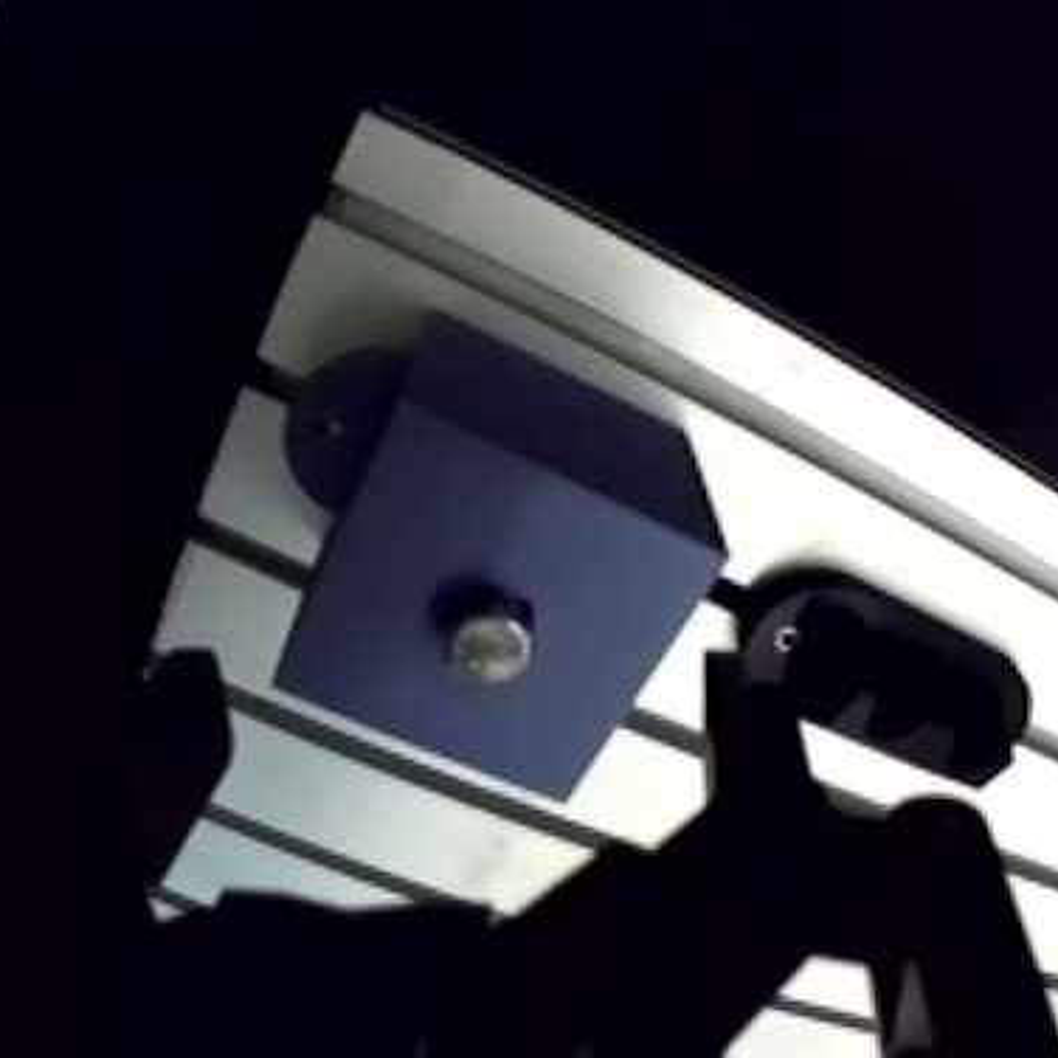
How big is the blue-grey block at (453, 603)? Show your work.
True size ≈ 9.5 cm
Opposite edges: (392, 732), (565, 374)
Size in pixels = √((565 − 392)² + (732 − 374)²) = 398 px
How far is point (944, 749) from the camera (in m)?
0.297
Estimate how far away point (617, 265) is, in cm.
26.2
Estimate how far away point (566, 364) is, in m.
0.274
